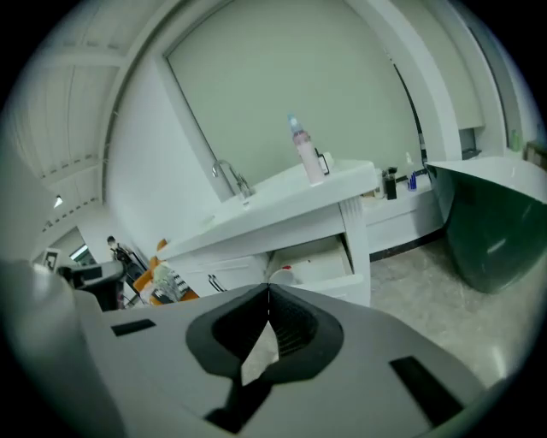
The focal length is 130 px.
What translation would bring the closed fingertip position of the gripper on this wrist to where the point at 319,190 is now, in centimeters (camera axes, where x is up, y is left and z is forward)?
(10.7, -9.3, 12.5)

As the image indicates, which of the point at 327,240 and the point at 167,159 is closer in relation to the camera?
the point at 327,240

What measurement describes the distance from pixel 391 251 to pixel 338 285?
0.898m

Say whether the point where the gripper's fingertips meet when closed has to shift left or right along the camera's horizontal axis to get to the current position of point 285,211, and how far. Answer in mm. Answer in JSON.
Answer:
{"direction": "right", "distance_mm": 31}

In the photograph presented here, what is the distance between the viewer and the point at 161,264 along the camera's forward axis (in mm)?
1020

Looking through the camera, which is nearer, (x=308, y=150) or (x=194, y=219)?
(x=308, y=150)

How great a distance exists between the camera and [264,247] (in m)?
0.384

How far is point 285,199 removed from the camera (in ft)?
0.845

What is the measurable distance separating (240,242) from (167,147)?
42.09 inches

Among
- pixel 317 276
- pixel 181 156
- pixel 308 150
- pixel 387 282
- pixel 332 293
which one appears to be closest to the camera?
pixel 332 293

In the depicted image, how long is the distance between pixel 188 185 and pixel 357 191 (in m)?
1.108

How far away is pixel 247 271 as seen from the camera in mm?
464

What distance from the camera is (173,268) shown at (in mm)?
662

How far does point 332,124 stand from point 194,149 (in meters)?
0.967

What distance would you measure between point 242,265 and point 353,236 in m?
0.377

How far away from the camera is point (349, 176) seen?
0.676ft

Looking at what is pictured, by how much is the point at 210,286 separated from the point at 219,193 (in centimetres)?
63.5

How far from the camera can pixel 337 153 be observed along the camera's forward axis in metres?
0.754

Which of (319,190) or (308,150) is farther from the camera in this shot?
(308,150)

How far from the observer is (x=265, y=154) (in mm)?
859

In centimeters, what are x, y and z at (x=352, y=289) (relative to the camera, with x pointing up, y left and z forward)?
(-13.0, -14.6, 20.0)

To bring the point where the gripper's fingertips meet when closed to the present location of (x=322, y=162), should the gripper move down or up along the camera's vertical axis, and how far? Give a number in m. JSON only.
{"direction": "up", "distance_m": 0.233}

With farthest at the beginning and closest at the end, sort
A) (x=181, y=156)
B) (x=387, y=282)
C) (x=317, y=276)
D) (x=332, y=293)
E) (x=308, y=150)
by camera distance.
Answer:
(x=181, y=156) > (x=387, y=282) > (x=317, y=276) > (x=308, y=150) > (x=332, y=293)

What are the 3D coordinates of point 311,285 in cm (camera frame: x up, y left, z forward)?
(-13.0, -7.5, 23.3)

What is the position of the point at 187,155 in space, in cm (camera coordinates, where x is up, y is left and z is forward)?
(47.1, 63.3, 79.1)

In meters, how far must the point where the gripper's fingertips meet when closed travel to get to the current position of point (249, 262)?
0.350

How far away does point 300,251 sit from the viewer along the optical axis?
0.465 metres
